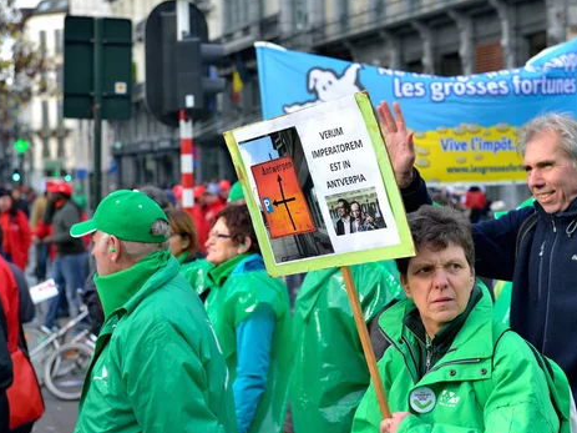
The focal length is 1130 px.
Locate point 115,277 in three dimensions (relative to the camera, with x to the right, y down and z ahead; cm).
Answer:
(-58, 21, 381)

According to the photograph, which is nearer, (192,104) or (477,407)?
(477,407)

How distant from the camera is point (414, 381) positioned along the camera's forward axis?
305 cm

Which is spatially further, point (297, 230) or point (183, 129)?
point (183, 129)

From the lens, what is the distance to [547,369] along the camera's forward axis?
295cm

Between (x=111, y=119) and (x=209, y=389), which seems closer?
(x=209, y=389)

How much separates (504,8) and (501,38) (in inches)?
32.7

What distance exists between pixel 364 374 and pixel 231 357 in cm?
74

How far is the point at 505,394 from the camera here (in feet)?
9.20

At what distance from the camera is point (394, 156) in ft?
13.4

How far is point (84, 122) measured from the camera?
238ft

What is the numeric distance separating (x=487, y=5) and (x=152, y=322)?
26.2 meters

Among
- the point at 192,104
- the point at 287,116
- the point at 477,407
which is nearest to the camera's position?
the point at 477,407

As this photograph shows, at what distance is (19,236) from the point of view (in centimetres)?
1741

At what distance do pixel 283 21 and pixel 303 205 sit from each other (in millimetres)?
37226

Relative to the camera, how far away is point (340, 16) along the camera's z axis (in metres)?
36.1

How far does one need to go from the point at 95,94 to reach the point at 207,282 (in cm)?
515

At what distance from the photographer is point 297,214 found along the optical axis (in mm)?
3536

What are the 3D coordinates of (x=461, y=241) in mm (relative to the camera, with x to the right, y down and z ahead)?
(482, 69, 3130)

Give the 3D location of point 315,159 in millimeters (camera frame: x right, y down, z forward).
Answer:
(83, -173, 3414)

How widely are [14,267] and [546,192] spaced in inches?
181

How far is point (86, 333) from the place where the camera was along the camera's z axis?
1076 centimetres

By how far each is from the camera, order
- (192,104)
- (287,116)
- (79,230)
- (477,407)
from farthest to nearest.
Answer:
(192,104) > (79,230) > (287,116) > (477,407)
